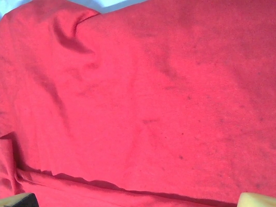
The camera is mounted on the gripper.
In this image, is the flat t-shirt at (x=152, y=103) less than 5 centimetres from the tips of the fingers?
No.

